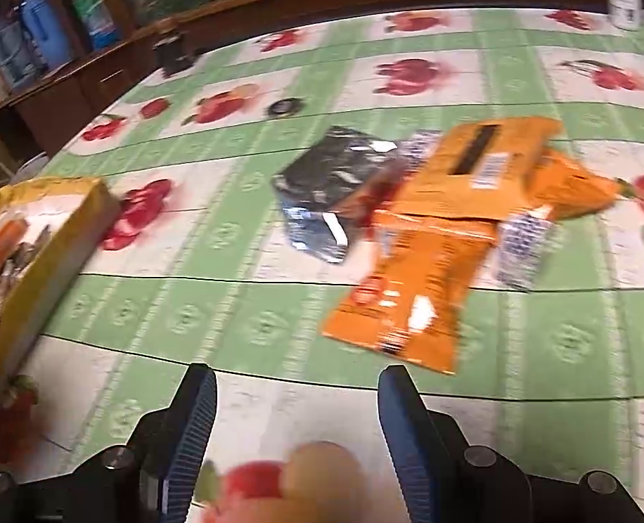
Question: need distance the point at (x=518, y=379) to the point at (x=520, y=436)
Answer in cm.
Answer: ~2.6 centimeters

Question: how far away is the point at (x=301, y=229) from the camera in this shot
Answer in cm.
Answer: ~24.5 centimeters

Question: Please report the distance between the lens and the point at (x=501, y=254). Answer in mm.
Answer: ~193 millimeters

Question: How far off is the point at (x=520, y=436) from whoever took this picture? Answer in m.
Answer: ~0.149 meters

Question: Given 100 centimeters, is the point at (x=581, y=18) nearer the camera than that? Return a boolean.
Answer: true

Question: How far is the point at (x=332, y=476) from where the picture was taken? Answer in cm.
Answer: ~15.7 centimeters

